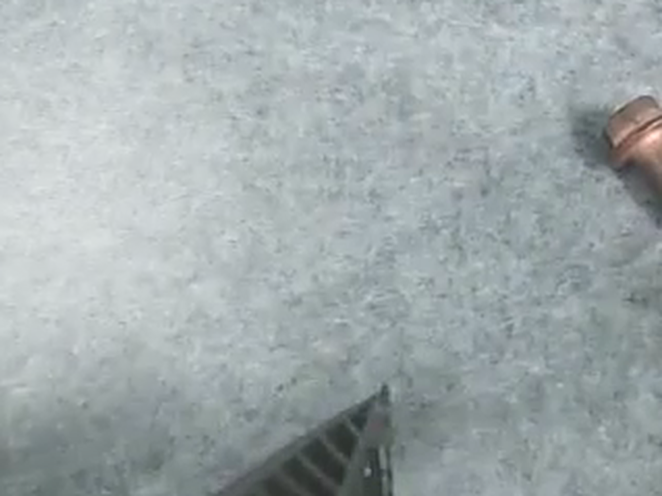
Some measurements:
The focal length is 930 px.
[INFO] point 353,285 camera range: 19.0 cm
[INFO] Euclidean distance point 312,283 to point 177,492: 4.8 cm
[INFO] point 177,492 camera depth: 16.7 cm
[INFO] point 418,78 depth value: 22.0 cm
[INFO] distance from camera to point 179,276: 18.8 cm
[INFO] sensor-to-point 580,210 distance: 20.4 cm
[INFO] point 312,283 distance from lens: 18.9 cm
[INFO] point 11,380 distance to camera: 17.5 cm
